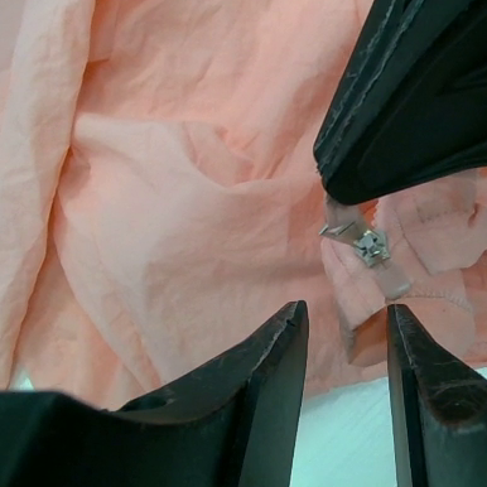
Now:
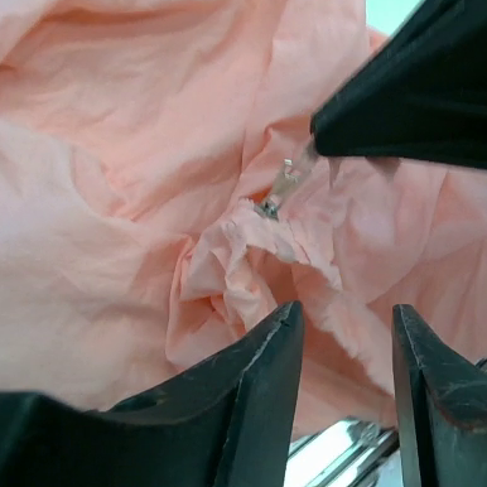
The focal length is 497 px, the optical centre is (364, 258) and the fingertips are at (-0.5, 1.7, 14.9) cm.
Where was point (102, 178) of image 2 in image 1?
[222, 144]
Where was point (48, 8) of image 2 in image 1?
out of view
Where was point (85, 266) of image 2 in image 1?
[237, 244]
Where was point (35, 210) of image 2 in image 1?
[172, 202]
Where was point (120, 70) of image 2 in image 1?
[200, 11]
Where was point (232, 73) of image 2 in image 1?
out of view
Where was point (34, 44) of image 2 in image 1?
[110, 24]
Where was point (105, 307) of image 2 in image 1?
[272, 273]
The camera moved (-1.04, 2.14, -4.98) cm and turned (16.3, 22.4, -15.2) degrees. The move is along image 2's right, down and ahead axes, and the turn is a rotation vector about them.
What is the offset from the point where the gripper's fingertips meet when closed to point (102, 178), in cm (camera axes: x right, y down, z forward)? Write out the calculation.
In image 1: (222, 144)
Lens distortion: small
With the camera's turn undone = (222, 144) rotated by (-16.3, -22.4, 15.2) degrees = (9, 212)
Shift in x = 9 - 102 = -93 px
Pixels from centre = 9 - 364 = -355 px
Depth = (focal length × move right - pixels from centre × move ahead) / shift = (497 × (-1.04) - (-355) × (-4.98)) / (-93) = (-516.88 - 1767.9) / (-93) = -2284.78 / (-93) = 24.6 cm
Right of the camera = (x - centre x) × depth / focal length = (102 - 364) × 24.6 / 497 = -13.0 cm
Down from the camera = (y - centre y) × depth / focal length = (178 - 258) × 24.6 / 497 = -4.0 cm
From the fingertips = (right, down, depth) - fingertips = (-13.0, -4.0, 24.6) - (-0.5, 1.7, 14.9) = (-12.5, -5.7, 9.7) cm
Would the fingertips close on that exact spot? no
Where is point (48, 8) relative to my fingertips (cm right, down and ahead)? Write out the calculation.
In image 1: out of view, so can't triangulate
Estimated depth ≈ 24.1 cm
Right of the camera ≈ -15.5 cm
Down from the camera ≈ -12.3 cm
From the fingertips = (right, down, depth) - fingertips = (-15.5, -12.3, 24.1) - (-0.5, 1.7, 14.9) = (-15.0, -14.0, 9.2) cm
Would the fingertips close on that exact spot? no
